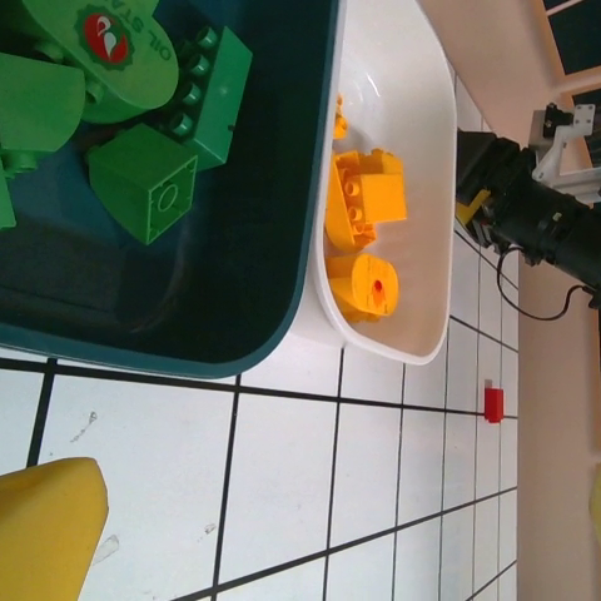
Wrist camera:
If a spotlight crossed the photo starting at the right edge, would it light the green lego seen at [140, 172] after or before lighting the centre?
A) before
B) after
B
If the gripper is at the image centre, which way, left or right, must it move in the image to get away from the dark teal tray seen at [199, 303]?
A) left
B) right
B
